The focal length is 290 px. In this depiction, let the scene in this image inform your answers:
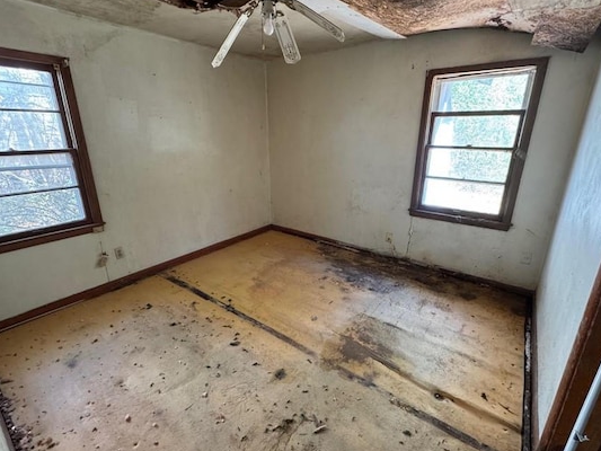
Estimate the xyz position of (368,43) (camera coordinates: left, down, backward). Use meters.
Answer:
(-0.70, -1.90, -2.98)

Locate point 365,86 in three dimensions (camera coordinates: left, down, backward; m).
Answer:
(-0.71, -1.51, -3.11)

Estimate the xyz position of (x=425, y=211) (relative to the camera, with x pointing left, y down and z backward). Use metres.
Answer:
(-1.33, -0.15, -3.06)

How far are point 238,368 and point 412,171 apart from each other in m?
2.47

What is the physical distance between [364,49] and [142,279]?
11.0 ft

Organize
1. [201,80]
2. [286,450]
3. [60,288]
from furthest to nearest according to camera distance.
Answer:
[201,80] > [60,288] > [286,450]

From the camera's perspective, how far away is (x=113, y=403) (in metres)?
1.68

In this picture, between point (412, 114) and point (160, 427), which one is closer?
point (160, 427)

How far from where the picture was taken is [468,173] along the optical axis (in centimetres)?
278

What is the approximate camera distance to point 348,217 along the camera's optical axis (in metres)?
3.63

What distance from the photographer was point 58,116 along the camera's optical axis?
7.55 feet

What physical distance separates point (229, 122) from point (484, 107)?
8.89ft

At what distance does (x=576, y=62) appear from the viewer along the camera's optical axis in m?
2.12

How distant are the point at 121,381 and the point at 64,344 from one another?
68cm

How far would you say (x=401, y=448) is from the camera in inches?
56.4

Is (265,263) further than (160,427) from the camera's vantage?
Yes

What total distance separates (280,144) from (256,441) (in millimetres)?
3358

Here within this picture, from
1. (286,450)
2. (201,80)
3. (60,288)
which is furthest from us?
(201,80)

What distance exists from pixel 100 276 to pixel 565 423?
10.9ft

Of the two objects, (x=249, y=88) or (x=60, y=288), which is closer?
(x=60, y=288)

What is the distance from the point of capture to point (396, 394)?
1.72m

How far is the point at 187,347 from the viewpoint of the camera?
6.82 feet

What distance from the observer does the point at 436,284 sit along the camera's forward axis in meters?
2.88
